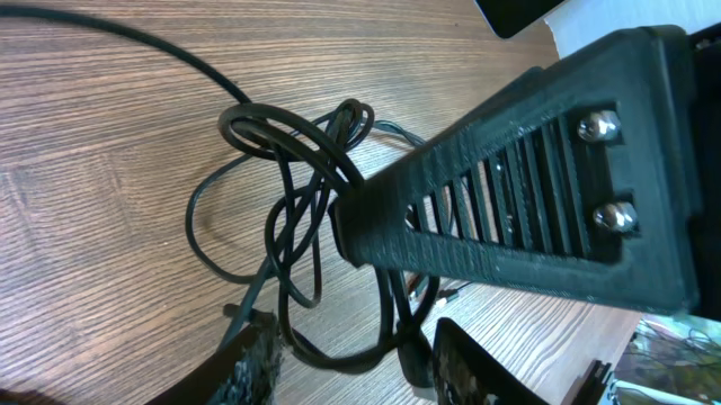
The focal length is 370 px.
How far is point (694, 178) from me, looking through this camera (mm)? Answer in JSON.
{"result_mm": 83}
How far away from the viewer does point (621, 336) sit (mm)? Answer in JSON.
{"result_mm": 646}
Point (94, 74) is how far from the camera (mm)? Answer in JSON.
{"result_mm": 175}
Point (451, 95) nearer to the lens than point (424, 210)? Answer in JSON.
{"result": false}
Depth check: is point (115, 306) in front of point (686, 291) from the camera's point of view? Answer in JSON.
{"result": false}
What is the Euclidean distance between point (621, 336) and point (686, 291) (mm)? Answer in JSON.
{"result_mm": 720}
Checking: how far is point (94, 74) from point (451, 95) (mm)? Answer in JSON.
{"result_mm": 284}
